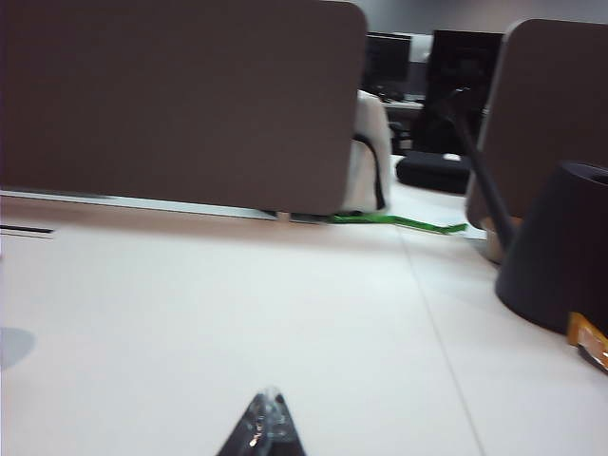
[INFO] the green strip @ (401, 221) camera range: 768 mm
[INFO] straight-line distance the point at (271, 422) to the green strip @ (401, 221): 507 mm
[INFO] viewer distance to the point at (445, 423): 343 mm
